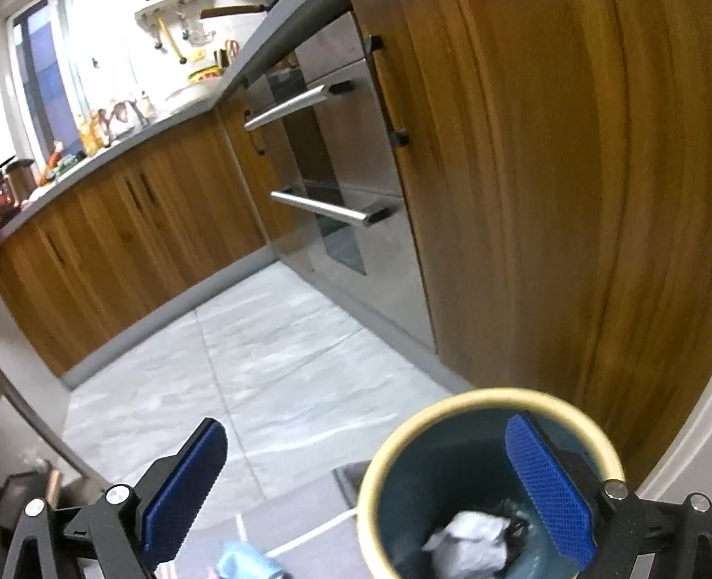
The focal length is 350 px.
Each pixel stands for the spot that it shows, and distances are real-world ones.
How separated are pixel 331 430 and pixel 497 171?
60.4cm

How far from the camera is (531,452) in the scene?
83 mm

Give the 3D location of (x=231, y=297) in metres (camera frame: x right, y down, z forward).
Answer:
(-0.529, 0.029, 1.412)

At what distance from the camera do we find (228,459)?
27.51 inches

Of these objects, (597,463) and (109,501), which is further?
(597,463)

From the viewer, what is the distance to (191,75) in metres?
1.39

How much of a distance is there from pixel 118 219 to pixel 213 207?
41.2cm

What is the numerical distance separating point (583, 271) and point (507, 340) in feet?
0.58

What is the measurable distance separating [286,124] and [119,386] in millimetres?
1132

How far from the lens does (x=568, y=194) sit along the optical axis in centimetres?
26.0

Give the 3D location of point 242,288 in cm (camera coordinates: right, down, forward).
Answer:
(-49.2, -0.8, 145.8)

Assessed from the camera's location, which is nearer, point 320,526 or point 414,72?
point 320,526

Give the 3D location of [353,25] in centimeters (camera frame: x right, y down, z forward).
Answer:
(-0.6, -35.0, 36.2)

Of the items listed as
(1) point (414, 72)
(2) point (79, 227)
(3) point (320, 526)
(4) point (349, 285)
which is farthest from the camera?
(2) point (79, 227)

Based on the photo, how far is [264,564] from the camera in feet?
0.85

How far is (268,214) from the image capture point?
127.1 centimetres

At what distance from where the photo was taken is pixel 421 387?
735 millimetres

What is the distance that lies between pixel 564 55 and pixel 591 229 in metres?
0.15

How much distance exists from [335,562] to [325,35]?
67.1 cm

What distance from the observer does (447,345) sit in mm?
592

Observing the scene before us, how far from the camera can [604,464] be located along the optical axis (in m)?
0.24

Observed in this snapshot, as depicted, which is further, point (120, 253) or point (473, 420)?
point (120, 253)

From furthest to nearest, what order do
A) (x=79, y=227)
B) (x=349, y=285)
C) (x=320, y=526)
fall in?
1. (x=79, y=227)
2. (x=349, y=285)
3. (x=320, y=526)
